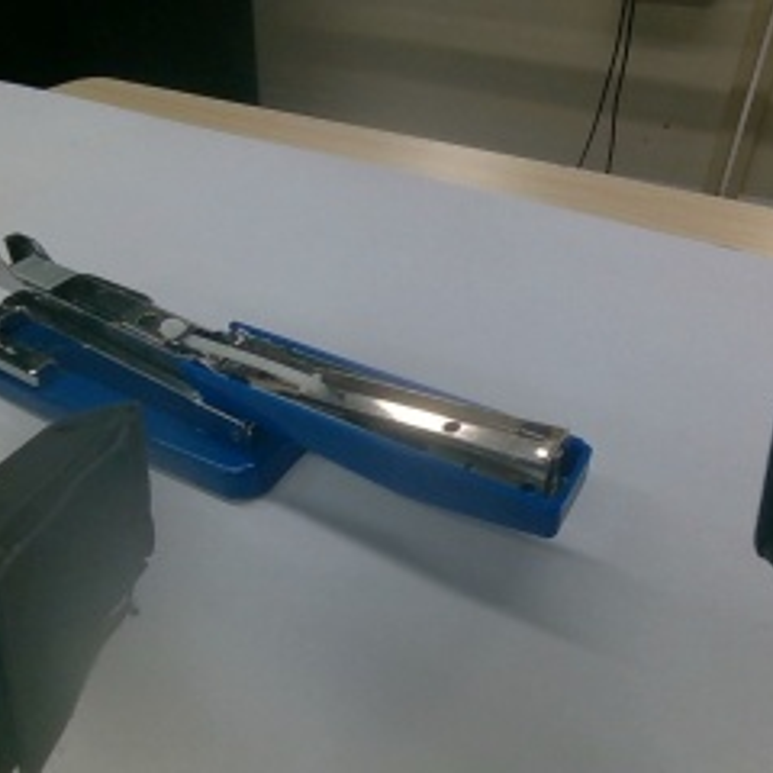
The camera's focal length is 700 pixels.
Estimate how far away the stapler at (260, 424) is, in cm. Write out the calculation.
Actual size ≈ 4.8 cm
Opposite edges: (235, 497), (291, 339)
Size in the image = √((291 − 235)² + (497 − 339)²) = 168 px
Depth = focal length × actual size / size in the image = 700 × 4.8 / 168 = 20.0 cm
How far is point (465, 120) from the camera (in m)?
1.419
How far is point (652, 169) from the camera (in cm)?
134.7
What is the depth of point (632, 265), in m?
0.295
